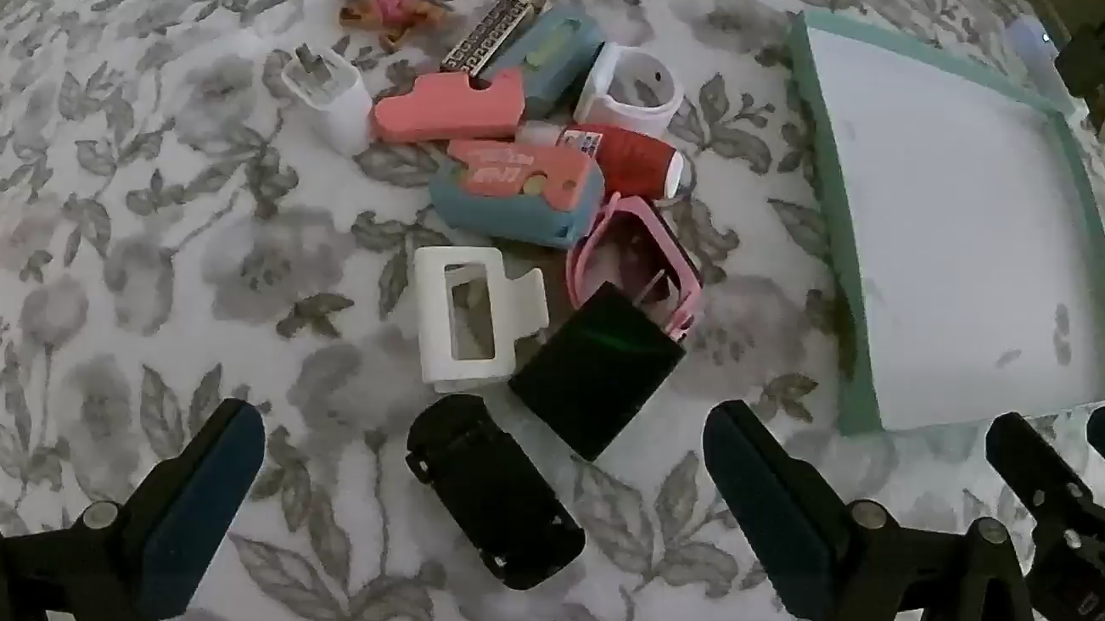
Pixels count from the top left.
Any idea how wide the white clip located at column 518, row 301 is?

50 mm.

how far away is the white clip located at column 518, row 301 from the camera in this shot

205 mm.

